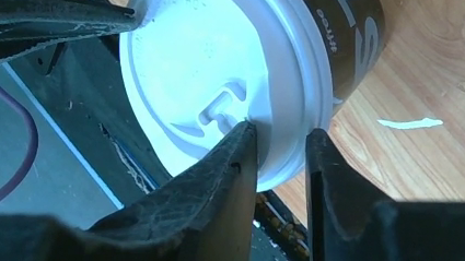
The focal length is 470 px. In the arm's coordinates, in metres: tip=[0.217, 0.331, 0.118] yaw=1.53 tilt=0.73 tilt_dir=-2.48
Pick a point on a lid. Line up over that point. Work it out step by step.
Lid: pixel (223, 58)
Going straight down, the gripper lands at: (280, 133)
Offset right in the picture: about -0.018 m
Offset up in the picture: about 0.023 m
Picture right, in the arm's axes = (cos(yaw), sin(yaw)) = (cos(1.53), sin(1.53)) = (0.041, 0.999)
Picture up, in the arm's axes = (-sin(yaw), cos(yaw)) = (-0.999, 0.041)
Move = offset right * picture right + offset up * picture up = -0.018 * (0.041, 0.999) + 0.023 * (-0.999, 0.041) = (-0.024, -0.017) m
Target = tip + move = (0.217, 0.331) + (-0.024, -0.017) = (0.193, 0.314) m
Distance to move = sqrt((-0.024)^2 + (-0.017)^2) = 0.029 m
Already lined up (within 0.02 m)? 0.029 >= 0.02, so no
